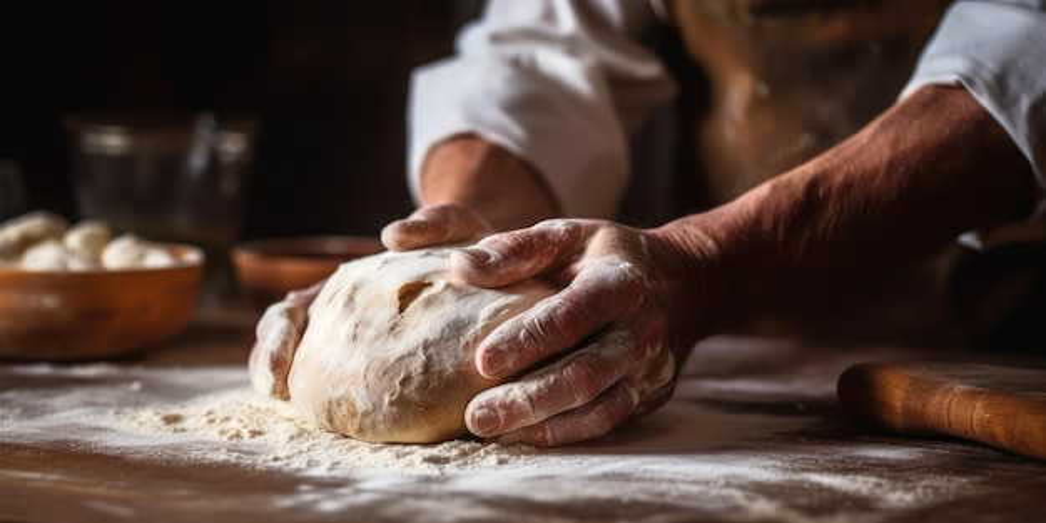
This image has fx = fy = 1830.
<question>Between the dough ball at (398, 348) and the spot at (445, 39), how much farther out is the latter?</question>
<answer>My estimate is 109 centimeters.</answer>
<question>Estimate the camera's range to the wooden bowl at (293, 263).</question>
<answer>Maybe 166 centimeters.</answer>
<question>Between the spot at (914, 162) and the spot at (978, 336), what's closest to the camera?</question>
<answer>The spot at (914, 162) is closer to the camera.</answer>
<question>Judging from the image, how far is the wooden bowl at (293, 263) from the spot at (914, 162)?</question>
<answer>Somewhere around 58 centimeters.</answer>
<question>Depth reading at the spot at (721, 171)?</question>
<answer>The depth is 174 centimeters.</answer>
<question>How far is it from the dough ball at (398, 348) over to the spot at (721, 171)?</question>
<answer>About 61 centimeters.</answer>
